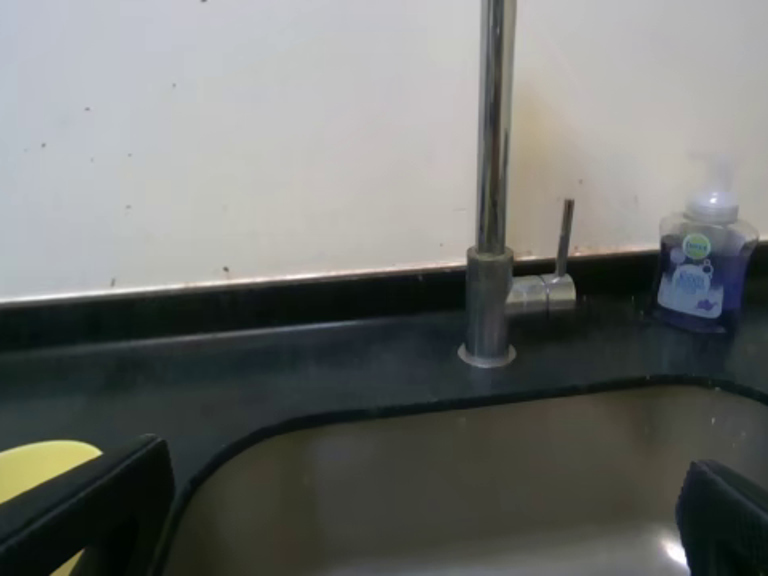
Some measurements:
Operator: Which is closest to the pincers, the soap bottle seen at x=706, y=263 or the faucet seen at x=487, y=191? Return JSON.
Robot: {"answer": "faucet"}
